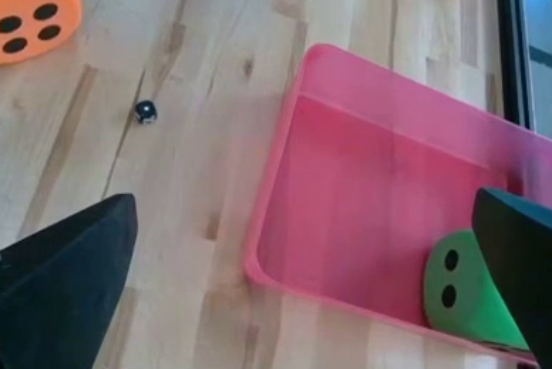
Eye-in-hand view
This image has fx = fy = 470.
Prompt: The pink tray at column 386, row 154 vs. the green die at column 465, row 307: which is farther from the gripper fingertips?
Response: pink tray

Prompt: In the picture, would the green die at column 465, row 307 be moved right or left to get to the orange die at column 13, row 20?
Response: left

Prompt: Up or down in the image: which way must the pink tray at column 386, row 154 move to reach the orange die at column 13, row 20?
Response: up

